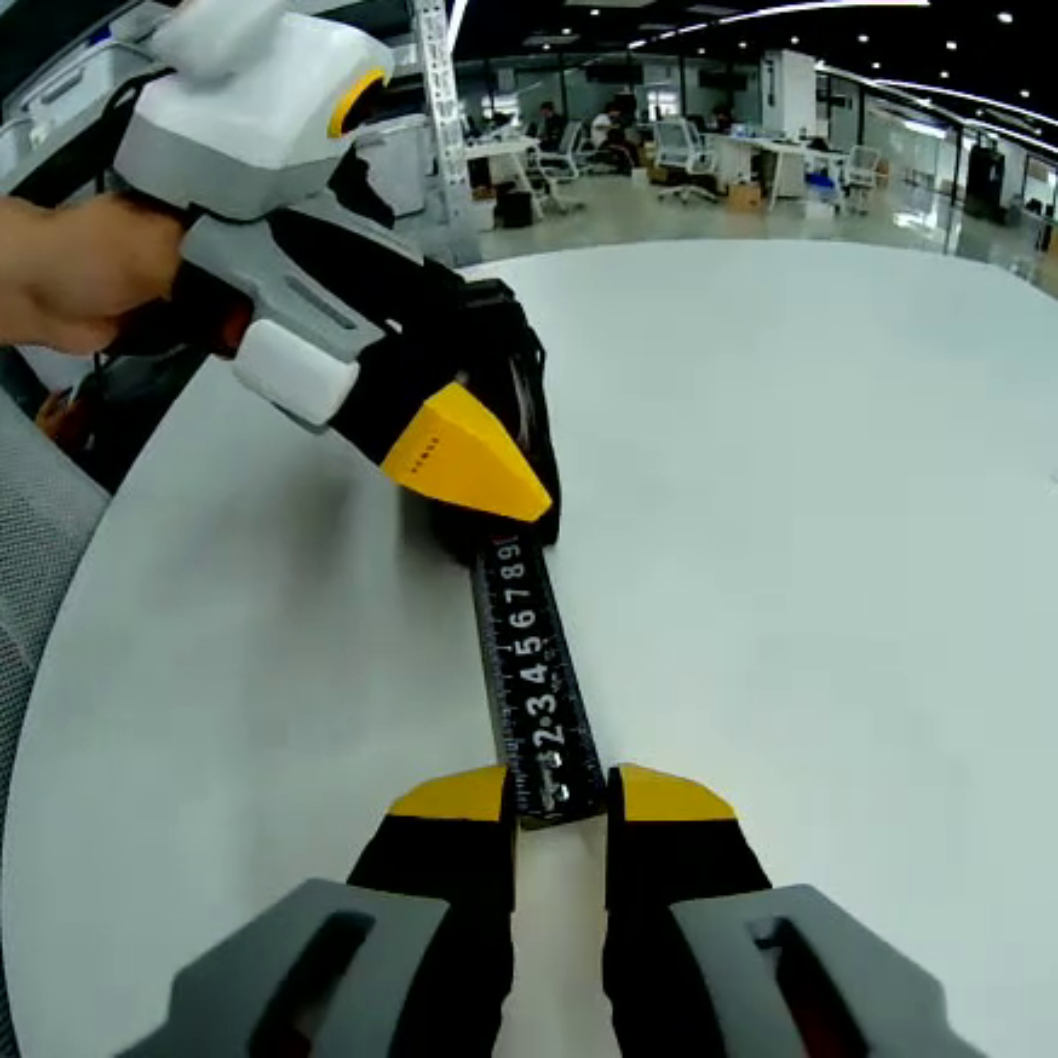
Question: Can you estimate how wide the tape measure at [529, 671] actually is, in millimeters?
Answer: 22 mm, roughly.

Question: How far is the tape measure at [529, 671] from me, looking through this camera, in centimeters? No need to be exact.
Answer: Its depth is about 13 cm.

